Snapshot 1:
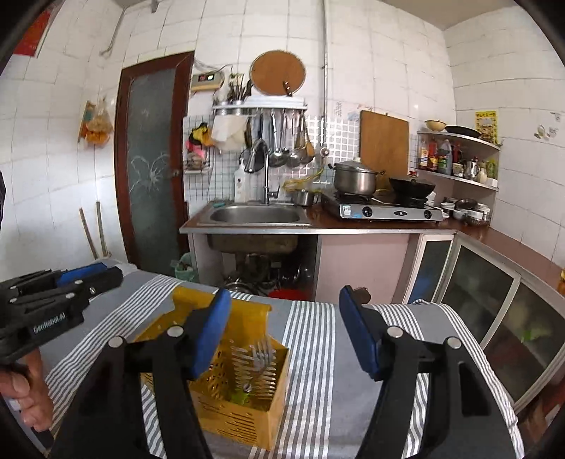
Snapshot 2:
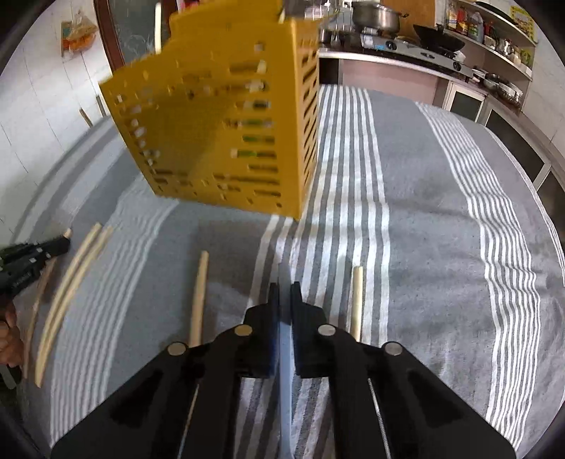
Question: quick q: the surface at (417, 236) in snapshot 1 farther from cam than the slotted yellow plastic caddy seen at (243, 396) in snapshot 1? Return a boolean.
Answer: True

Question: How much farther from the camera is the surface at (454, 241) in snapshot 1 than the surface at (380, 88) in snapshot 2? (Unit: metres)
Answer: 0.27 m

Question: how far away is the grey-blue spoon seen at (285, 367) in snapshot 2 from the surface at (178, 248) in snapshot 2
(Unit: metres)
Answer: About 0.12 m

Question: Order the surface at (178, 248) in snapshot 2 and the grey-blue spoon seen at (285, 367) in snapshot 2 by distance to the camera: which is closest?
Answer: The grey-blue spoon seen at (285, 367) in snapshot 2

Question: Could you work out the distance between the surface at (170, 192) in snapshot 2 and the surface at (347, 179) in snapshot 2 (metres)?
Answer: About 0.16 m

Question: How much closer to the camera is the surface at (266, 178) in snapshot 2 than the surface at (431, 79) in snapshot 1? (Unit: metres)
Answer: 1.09 m

